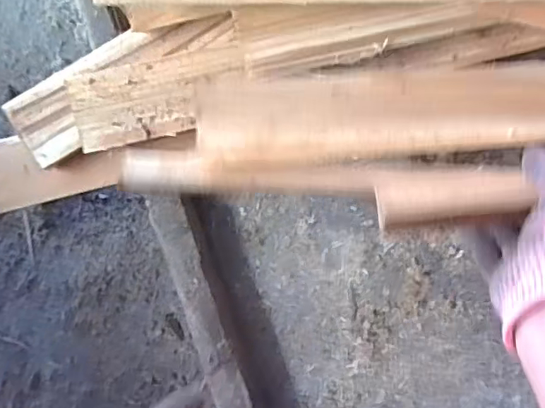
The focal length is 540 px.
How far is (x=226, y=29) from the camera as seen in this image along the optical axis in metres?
0.464

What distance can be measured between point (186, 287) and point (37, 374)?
212 millimetres

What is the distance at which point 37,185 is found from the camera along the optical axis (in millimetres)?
524

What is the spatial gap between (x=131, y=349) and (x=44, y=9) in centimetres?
34.6

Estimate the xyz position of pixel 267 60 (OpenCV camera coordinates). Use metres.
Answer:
(-0.003, -0.116, 0.433)

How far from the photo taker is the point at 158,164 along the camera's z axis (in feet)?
1.404

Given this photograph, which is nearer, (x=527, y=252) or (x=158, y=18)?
(x=527, y=252)

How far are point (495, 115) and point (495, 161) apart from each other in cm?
9.3

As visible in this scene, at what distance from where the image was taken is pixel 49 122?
1.629 feet

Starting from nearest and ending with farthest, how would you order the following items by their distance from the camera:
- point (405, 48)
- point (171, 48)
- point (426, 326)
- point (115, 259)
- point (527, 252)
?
point (527, 252), point (405, 48), point (171, 48), point (426, 326), point (115, 259)

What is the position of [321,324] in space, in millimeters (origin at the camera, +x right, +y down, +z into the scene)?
(52, 120, 547)

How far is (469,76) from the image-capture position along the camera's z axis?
0.391 metres

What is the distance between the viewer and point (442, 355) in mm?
524

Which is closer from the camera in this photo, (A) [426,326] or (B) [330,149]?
(B) [330,149]

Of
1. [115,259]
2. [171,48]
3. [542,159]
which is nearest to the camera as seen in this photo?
[542,159]

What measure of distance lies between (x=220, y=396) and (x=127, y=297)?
0.138m

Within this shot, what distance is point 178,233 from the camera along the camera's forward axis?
0.524 meters

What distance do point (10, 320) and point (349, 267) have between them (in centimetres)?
35.5

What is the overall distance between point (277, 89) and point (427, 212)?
5.64 inches

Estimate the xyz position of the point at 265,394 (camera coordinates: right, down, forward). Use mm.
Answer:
(-3, 193, 572)

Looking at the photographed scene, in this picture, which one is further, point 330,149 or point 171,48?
point 171,48

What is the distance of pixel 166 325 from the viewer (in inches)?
23.00

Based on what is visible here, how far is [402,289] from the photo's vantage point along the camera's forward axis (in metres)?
0.519
